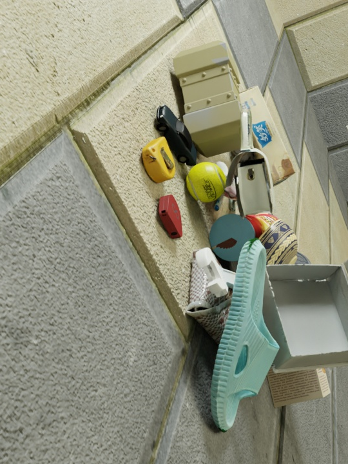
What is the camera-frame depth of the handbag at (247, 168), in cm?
98.5
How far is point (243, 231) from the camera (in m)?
1.053
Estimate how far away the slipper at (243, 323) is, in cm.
83.3
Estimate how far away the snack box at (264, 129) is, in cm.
132.8
